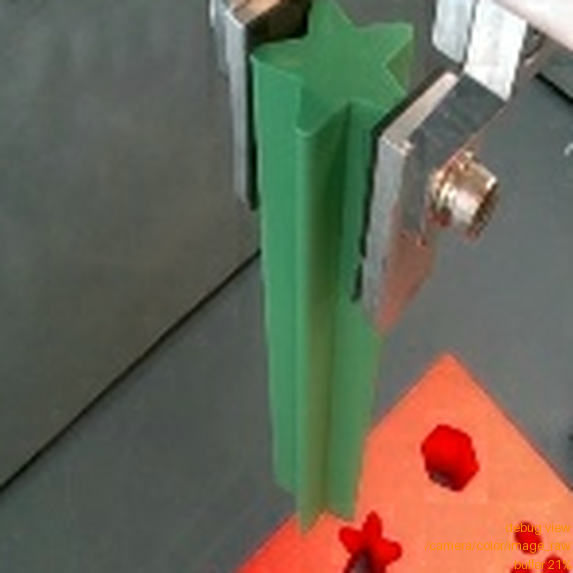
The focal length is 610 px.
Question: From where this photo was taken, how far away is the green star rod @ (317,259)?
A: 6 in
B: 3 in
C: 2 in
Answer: A: 6 in

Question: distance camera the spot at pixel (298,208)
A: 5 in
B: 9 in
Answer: A: 5 in

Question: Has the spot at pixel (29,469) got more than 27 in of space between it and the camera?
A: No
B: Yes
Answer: A: No

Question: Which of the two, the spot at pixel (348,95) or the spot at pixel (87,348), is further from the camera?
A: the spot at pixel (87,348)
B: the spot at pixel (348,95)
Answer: A: the spot at pixel (87,348)

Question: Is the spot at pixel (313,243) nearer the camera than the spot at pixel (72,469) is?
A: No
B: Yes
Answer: B: Yes

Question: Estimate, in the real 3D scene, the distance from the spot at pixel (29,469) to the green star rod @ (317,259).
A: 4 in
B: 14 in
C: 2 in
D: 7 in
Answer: B: 14 in

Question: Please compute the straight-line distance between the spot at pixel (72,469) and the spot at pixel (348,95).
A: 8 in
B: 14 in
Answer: B: 14 in

